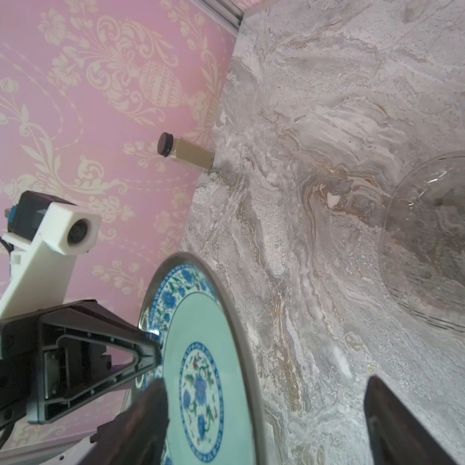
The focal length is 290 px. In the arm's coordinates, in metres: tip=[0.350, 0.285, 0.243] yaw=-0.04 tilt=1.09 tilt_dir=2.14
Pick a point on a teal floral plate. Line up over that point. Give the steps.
Teal floral plate: pixel (214, 448)
Going straight down, the gripper lands at: (462, 358)
Offset right in the image: about -0.056 m
Offset up in the image: about -0.030 m
Image right, in the arm's axes = (cos(yaw), sin(yaw)) = (cos(-0.04), sin(-0.04)) = (0.999, -0.040)
Image up, in the arm's axes = (-sin(yaw), cos(yaw)) = (0.040, 0.999)
Move = offset right * image right + offset up * image up = -0.056 * (0.999, -0.040) + (-0.030) * (0.040, 0.999) = (-0.057, -0.028) m
Target = tip + move = (0.350, 0.285) + (-0.057, -0.028) = (0.293, 0.257) m
Length of the move = sqrt((-0.057)^2 + (-0.028)^2) = 0.064 m
Lined up to begin with (within 0.02 m)? 0.064 >= 0.02, so no
